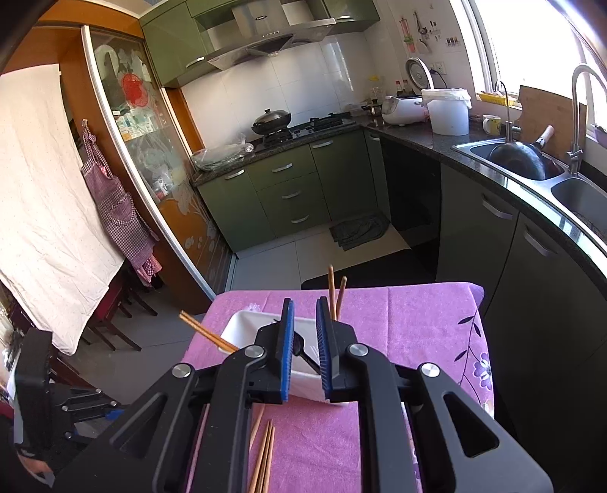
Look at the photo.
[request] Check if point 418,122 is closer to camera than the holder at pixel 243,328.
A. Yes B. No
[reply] B
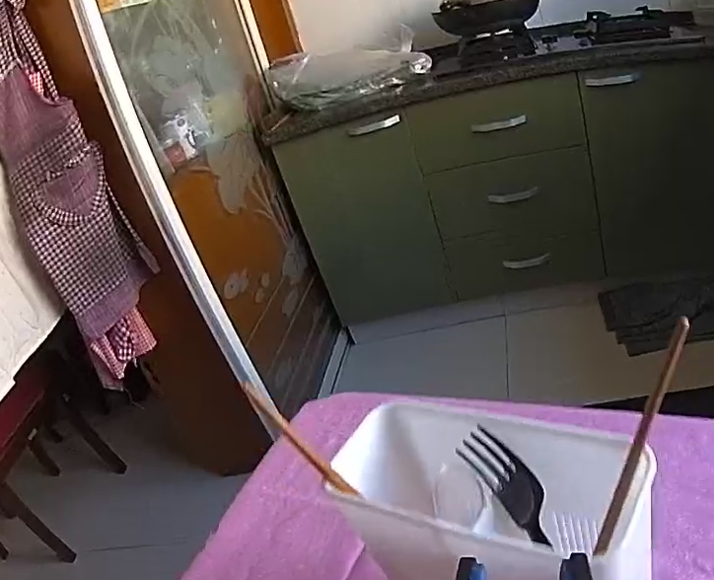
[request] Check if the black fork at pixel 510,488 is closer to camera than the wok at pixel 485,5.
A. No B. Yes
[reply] B
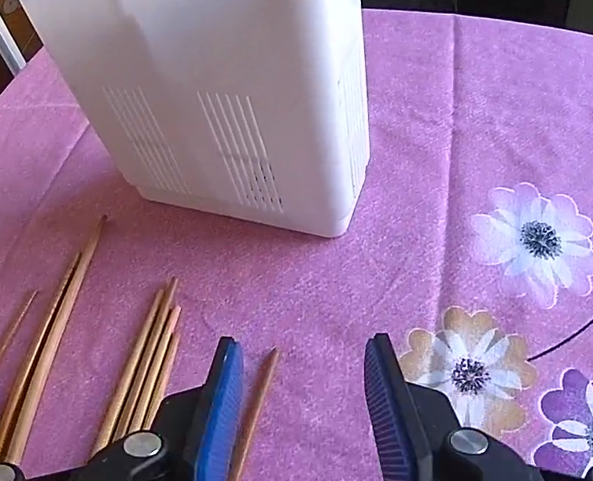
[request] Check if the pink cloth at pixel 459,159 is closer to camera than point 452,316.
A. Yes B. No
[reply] B
